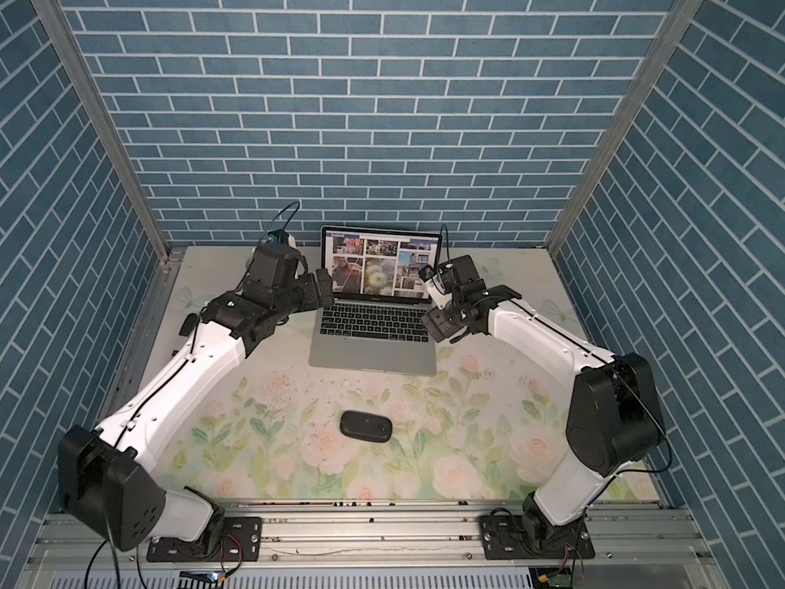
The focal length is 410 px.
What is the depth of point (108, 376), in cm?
98.9
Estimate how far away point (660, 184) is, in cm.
84.9
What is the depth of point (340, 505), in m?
0.818
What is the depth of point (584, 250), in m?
1.120
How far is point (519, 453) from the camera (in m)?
0.861
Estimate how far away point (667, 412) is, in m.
0.832
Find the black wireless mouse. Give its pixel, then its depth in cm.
(356, 424), 87.2 cm
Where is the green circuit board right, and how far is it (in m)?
(556, 577), 0.725 m
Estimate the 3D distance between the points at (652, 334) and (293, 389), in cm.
79.0
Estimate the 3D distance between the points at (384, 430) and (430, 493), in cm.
14.7
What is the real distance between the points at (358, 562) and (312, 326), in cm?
52.1
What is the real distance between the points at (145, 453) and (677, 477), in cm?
98.4
